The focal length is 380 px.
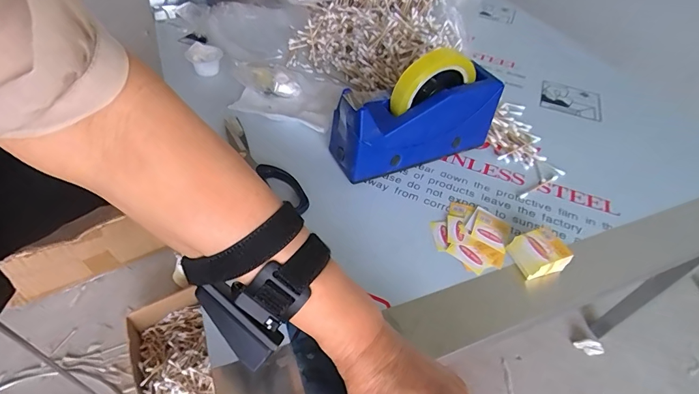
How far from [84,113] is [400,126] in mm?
302

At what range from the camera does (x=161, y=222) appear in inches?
9.05

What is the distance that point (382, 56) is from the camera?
59.4 centimetres

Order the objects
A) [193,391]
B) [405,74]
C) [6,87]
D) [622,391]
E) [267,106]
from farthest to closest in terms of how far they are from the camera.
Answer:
[622,391]
[193,391]
[267,106]
[405,74]
[6,87]

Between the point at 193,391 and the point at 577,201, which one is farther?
the point at 193,391

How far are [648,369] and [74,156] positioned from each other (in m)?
1.047

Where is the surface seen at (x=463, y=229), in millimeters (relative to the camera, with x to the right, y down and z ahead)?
(125, 36, 421)

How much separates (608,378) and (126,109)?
0.964 metres

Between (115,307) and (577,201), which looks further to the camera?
(115,307)

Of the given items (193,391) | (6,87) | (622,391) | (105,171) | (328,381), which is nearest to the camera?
(6,87)

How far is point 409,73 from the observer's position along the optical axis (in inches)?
16.92

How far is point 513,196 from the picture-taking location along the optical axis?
1.542 feet

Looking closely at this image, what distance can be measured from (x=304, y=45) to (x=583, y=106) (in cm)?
47.4

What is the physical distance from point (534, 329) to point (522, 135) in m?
0.505

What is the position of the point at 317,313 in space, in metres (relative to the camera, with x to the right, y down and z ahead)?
(-0.021, 0.076, 0.251)

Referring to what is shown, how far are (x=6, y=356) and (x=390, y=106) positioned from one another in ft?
2.730

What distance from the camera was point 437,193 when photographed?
1.531 ft

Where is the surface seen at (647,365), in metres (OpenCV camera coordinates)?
(0.627, 0.354, 0.807)

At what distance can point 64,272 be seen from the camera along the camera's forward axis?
77.6 centimetres

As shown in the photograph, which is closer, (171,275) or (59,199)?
(59,199)

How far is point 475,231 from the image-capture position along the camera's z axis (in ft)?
1.381

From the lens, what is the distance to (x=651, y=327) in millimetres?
867

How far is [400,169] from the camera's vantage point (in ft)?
1.584
